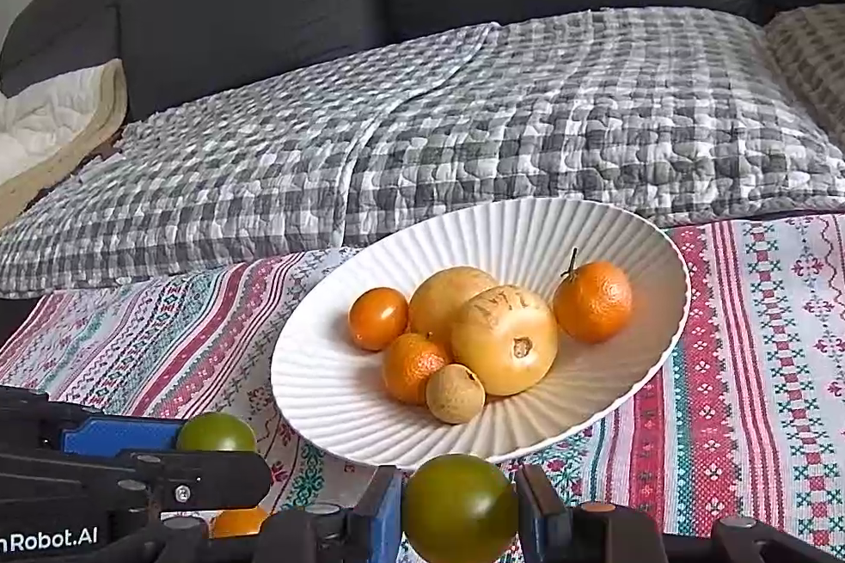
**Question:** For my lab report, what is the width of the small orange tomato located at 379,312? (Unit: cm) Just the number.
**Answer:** 3.2

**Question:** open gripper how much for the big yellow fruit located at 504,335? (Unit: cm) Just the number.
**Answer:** 4.6

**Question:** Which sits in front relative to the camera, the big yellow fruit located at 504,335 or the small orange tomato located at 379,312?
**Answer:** big yellow fruit

